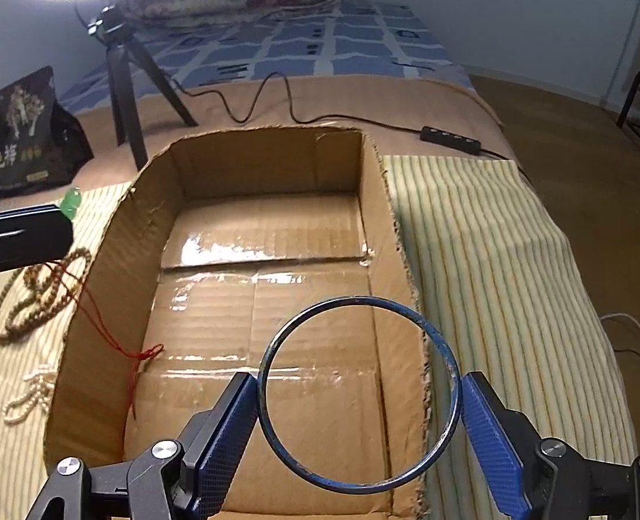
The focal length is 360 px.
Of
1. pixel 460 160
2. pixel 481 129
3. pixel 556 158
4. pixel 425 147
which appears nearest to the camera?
pixel 460 160

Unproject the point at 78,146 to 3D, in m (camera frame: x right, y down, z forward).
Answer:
(-0.319, -0.152, 0.375)

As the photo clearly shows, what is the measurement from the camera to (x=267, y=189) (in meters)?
0.30

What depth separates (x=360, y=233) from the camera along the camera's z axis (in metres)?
0.26

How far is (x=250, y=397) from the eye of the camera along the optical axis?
108 mm

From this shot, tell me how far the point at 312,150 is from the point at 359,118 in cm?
16.2

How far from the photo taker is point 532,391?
183 millimetres

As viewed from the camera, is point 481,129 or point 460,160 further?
point 481,129

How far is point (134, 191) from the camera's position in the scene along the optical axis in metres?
0.23

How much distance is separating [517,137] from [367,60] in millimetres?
730

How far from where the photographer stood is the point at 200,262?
252 mm

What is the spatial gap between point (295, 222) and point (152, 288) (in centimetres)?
11.8

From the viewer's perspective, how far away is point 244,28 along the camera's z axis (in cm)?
84.9

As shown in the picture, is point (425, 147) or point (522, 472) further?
point (425, 147)

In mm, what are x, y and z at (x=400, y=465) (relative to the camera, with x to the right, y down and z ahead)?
(36, 97, 147)

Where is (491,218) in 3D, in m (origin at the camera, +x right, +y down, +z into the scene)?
(0.142, -0.037, 0.273)

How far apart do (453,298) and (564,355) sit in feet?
0.30

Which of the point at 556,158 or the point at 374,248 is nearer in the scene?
the point at 374,248

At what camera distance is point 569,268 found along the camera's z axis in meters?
0.25

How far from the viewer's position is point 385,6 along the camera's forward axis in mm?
1110

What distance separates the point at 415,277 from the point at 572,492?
198mm

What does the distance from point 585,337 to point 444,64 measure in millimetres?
596

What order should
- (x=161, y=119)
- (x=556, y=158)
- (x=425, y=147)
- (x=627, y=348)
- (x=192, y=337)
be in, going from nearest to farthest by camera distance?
(x=192, y=337), (x=425, y=147), (x=161, y=119), (x=627, y=348), (x=556, y=158)
